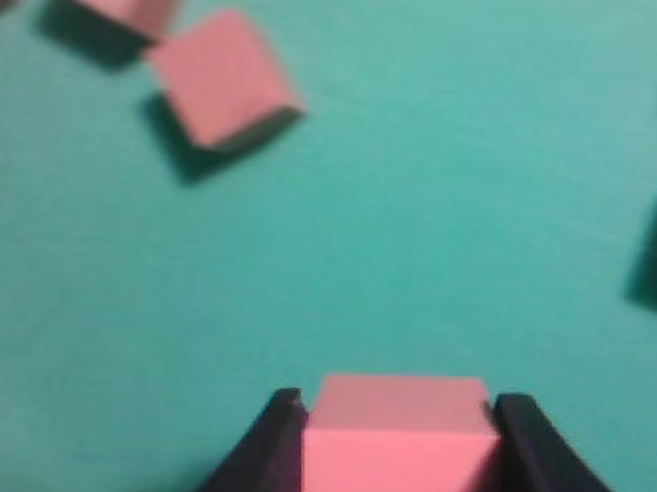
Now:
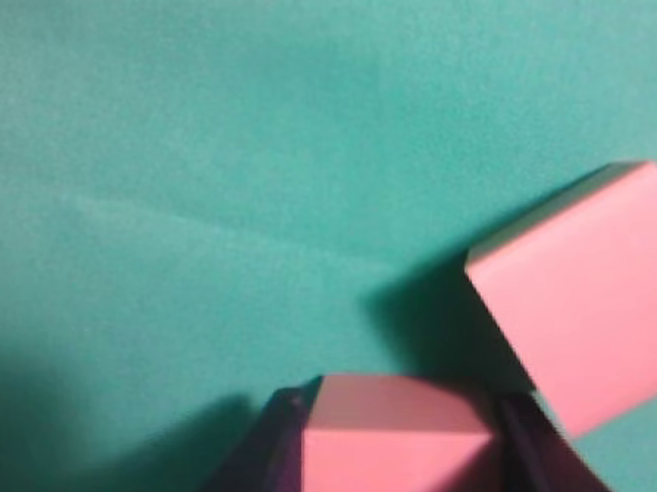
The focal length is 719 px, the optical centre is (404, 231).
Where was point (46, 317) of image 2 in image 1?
out of view
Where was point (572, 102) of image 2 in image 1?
out of view
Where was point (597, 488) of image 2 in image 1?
on the gripper
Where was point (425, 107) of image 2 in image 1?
out of view
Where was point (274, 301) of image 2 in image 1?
out of view
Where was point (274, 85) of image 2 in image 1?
out of view
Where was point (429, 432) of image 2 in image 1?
moved
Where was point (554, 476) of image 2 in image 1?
on the gripper
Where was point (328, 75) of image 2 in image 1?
out of view
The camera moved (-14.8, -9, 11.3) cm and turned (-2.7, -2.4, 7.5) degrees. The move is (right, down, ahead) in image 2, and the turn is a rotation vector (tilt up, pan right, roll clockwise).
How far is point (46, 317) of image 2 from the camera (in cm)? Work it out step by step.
Match in image 1: out of view, so can't triangulate
Depth ≈ 15.0 cm
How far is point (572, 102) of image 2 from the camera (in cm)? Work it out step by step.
Match in image 1: out of view, so can't triangulate
Depth ≈ 13.2 cm
